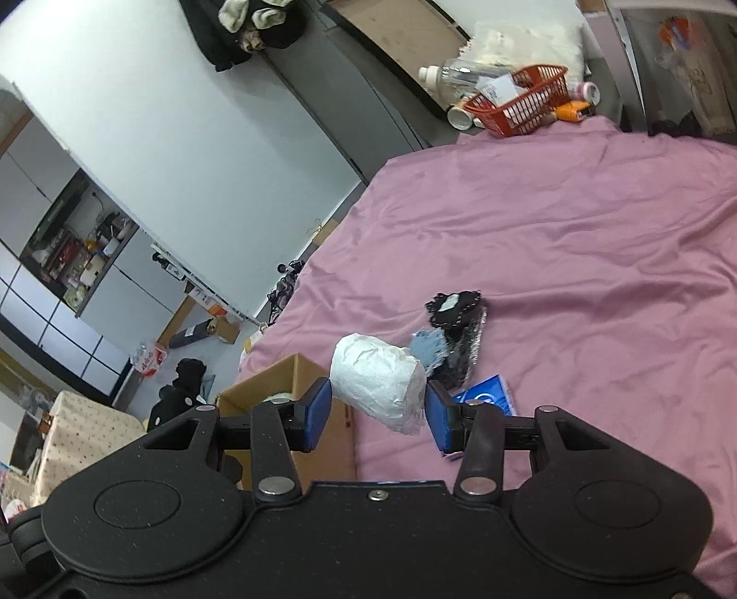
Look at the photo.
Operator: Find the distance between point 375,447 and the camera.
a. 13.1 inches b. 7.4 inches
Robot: a. 13.1 inches
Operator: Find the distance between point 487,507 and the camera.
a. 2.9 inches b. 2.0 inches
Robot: b. 2.0 inches
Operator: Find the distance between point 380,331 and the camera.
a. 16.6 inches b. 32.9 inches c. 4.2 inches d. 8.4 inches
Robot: a. 16.6 inches
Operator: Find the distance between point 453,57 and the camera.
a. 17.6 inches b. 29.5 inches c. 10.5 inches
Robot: b. 29.5 inches
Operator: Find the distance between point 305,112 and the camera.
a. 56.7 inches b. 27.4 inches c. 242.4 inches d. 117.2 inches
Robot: a. 56.7 inches
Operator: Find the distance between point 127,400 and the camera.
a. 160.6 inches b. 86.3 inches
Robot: b. 86.3 inches
